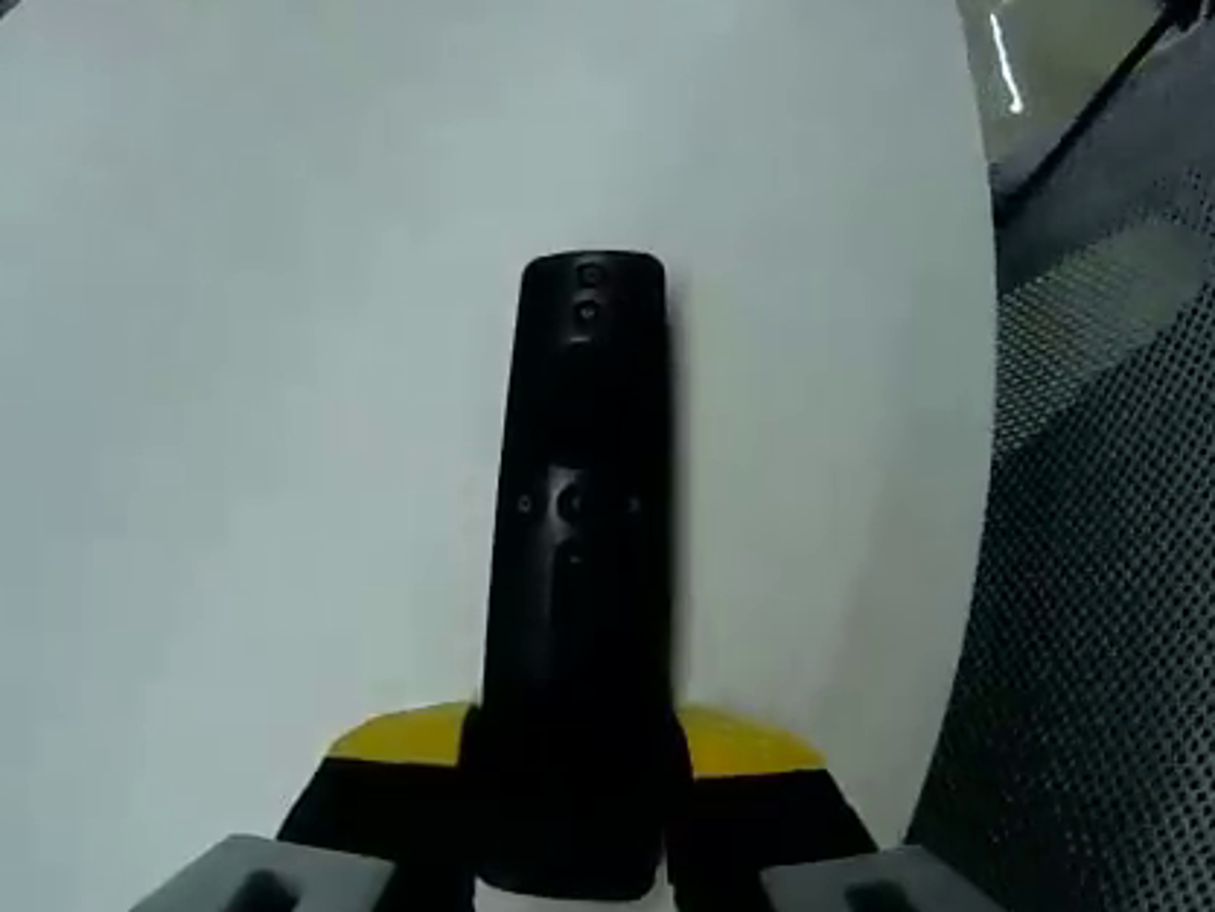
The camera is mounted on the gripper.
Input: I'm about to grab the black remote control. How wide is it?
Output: 0.034 m
